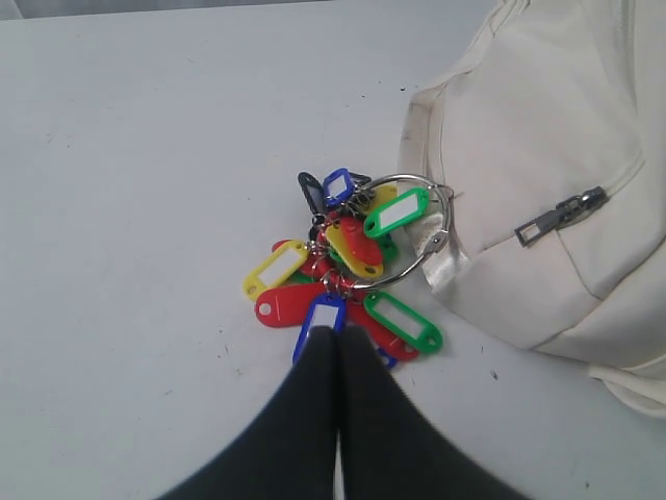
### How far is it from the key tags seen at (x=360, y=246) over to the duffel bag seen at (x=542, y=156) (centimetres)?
10.9

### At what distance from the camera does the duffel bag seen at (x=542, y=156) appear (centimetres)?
25.8

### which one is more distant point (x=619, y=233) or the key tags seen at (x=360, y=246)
key tags seen at (x=360, y=246)

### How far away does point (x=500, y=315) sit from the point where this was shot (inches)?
10.1

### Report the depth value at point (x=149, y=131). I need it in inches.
17.3

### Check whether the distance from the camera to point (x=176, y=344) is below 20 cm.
no

